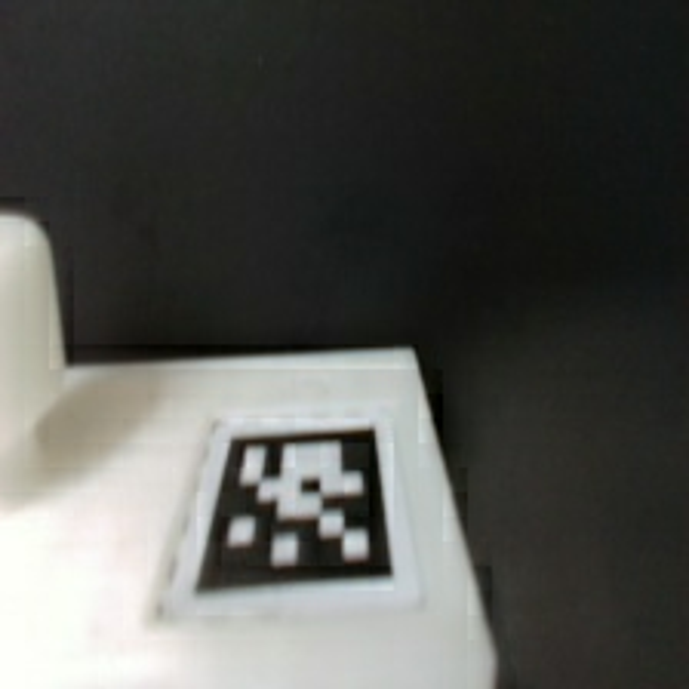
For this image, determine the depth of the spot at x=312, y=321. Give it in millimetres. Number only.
87
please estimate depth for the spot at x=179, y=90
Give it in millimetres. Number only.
79
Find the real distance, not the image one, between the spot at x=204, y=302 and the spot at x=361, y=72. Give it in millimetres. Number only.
35
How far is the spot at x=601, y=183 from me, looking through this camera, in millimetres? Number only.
84
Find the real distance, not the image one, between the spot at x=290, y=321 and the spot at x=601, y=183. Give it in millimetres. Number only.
56
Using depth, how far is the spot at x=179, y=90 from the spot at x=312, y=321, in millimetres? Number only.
30
